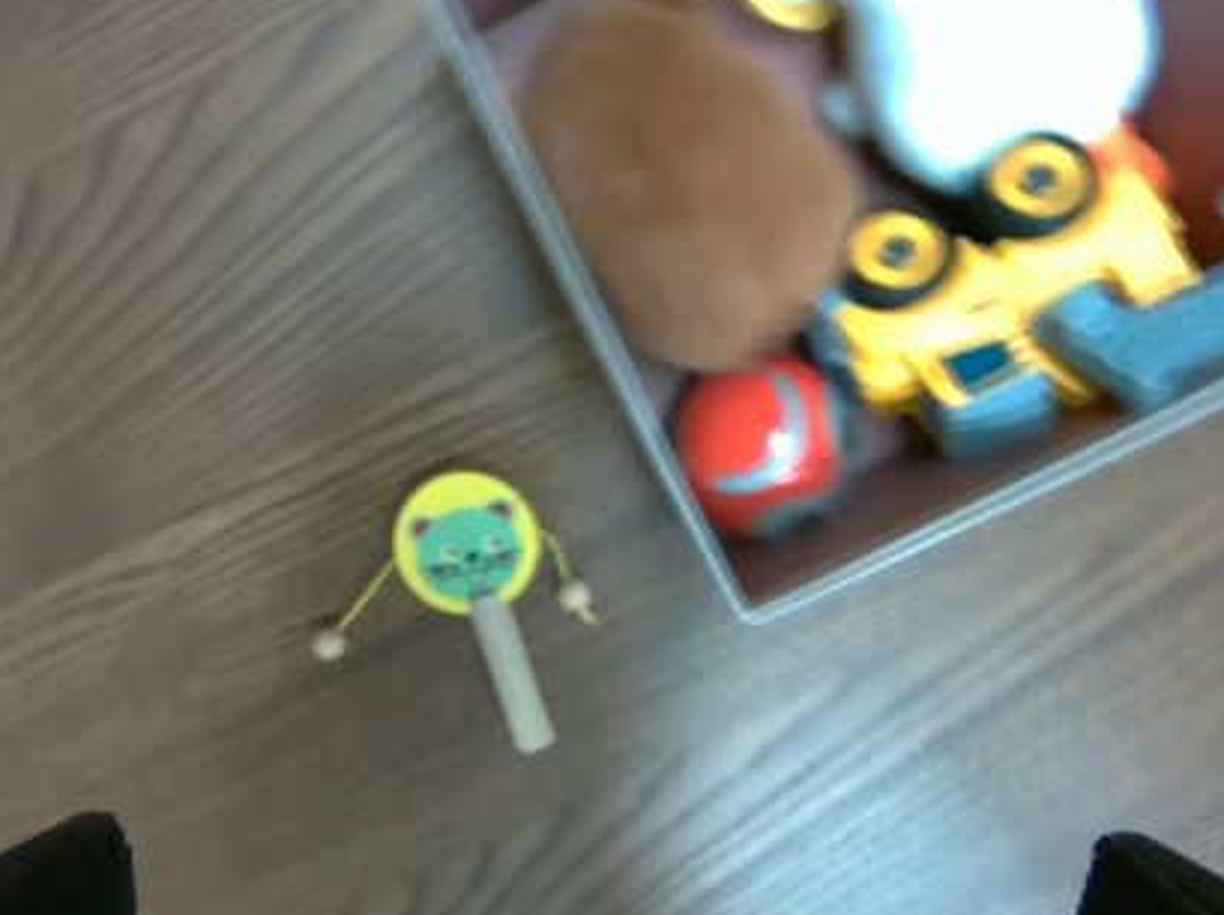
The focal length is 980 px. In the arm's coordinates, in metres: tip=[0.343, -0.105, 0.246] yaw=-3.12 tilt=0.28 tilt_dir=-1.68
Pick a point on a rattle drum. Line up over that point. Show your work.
Rattle drum: at (471, 548)
Going straight down, the gripper lands at: (580, 486)
Offset right in the image ≈ -0.038 m
Offset up in the image ≈ -0.021 m
Image right, in the arm's axes = (cos(yaw), sin(yaw)) = (cos(-3.12), sin(-3.12)) = (-1.000, -0.022)
Image up, in the arm's axes = (-sin(yaw), cos(yaw)) = (0.022, -1.000)
Move = offset right · image right + offset up · image up = -0.038 · (-1.000, -0.022) + (-0.021) · (0.022, -1.000) = (0.038, 0.022) m
Goal = tip + move = (0.343, -0.105) + (0.038, 0.022) = (0.381, -0.083) m
Distance to move = √(0.038² + 0.022²) = 0.044 m
Lined up before the move (within 0.02 m)? 0.044 ≥ 0.02, so no
